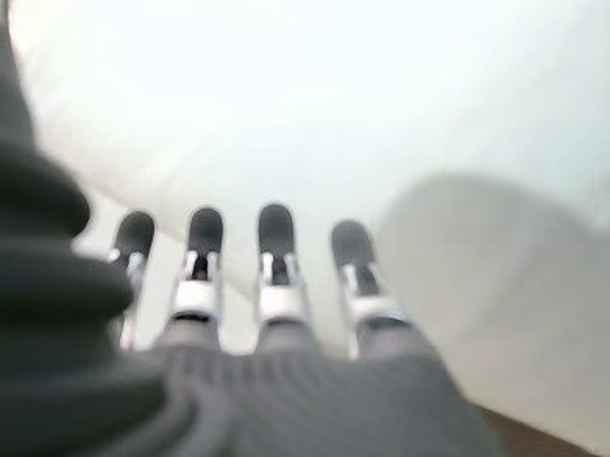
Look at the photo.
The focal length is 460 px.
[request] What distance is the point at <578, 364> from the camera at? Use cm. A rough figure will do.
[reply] Its depth is about 34 centimetres.
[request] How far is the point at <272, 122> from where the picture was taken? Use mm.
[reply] Roughly 414 millimetres from the viewpoint.
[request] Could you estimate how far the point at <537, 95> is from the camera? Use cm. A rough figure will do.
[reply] Roughly 33 centimetres from the viewpoint.
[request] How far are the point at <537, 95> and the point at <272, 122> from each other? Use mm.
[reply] Roughly 191 millimetres.
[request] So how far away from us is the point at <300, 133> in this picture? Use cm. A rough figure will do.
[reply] About 40 centimetres.
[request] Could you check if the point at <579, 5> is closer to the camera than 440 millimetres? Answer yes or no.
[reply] Yes.
